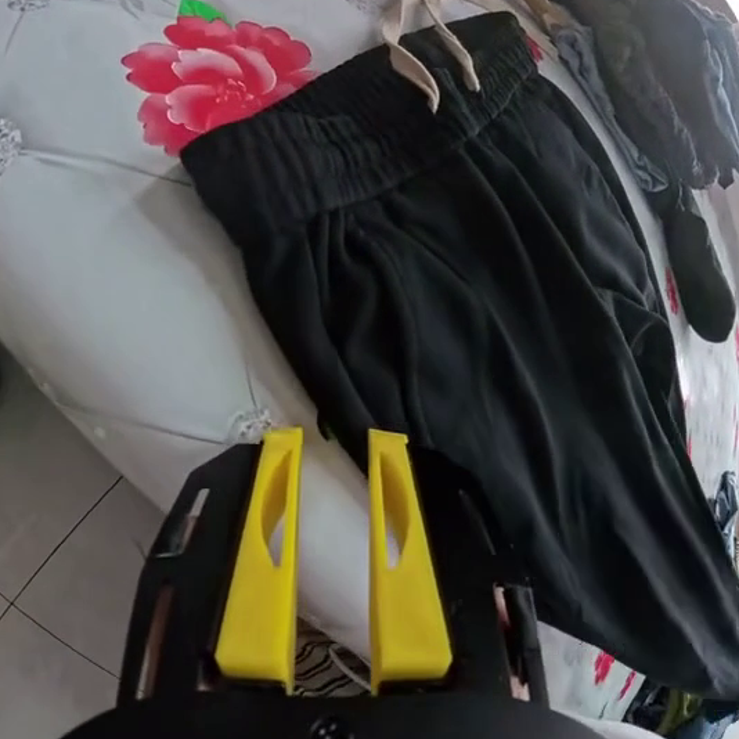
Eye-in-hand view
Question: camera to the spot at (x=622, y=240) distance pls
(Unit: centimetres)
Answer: 45.2 centimetres

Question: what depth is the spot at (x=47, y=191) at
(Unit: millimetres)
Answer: 154 millimetres

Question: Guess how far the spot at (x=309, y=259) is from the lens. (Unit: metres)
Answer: 0.210 metres

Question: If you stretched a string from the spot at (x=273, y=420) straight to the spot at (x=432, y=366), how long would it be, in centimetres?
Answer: 10.5 centimetres

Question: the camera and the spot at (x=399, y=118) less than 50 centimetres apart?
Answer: yep

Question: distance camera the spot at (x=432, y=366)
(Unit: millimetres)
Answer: 248 millimetres

